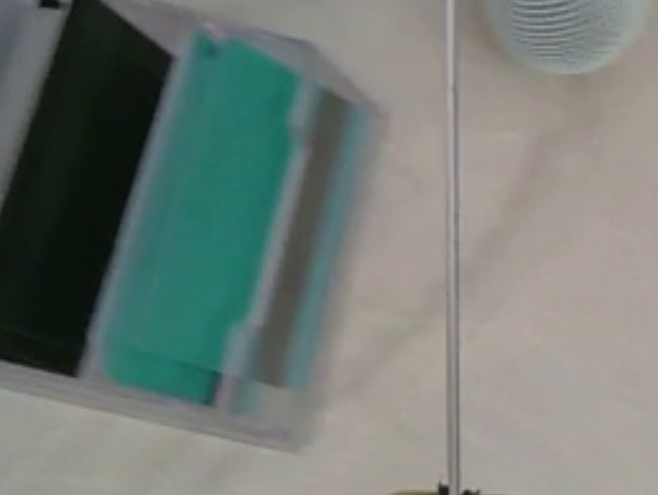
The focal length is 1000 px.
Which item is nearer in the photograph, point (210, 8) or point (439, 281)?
point (439, 281)

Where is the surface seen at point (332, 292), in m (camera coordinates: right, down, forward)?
(0.002, 0.013, 0.302)

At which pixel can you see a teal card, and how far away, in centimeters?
[200,230], 26.4 centimeters

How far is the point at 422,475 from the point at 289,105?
0.11 meters

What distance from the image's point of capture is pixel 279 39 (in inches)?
10.94

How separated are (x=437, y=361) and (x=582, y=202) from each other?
65 millimetres

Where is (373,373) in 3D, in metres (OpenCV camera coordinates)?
(0.014, 0.036, 0.296)

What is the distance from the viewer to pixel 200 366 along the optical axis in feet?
0.87

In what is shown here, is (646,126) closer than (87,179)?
No

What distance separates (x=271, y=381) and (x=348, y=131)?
0.247ft

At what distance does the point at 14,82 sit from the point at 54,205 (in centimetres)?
3.1

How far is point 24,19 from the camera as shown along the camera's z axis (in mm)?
260

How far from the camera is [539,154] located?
30.5 centimetres

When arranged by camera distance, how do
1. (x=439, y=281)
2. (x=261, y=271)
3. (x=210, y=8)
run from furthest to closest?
(x=210, y=8) → (x=439, y=281) → (x=261, y=271)

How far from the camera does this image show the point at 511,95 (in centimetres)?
30.9

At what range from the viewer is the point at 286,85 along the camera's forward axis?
0.28 meters

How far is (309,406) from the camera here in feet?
0.97

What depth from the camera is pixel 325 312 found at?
300 millimetres

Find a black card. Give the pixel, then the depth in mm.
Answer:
(62, 187), 256 mm

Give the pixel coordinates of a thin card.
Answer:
(447, 149)
